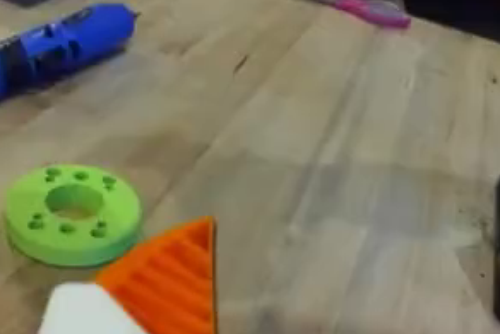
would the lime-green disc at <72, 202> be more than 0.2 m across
no
